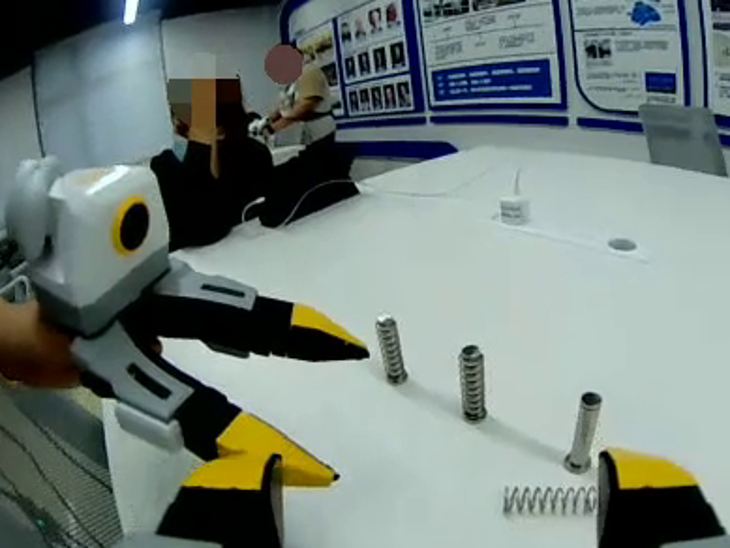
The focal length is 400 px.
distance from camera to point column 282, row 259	0.59 meters
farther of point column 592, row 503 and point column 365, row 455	Point column 365, row 455
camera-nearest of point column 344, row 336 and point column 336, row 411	Point column 344, row 336
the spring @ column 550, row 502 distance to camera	0.17 meters
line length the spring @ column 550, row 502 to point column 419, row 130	3.21 meters
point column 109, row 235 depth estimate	0.14 meters
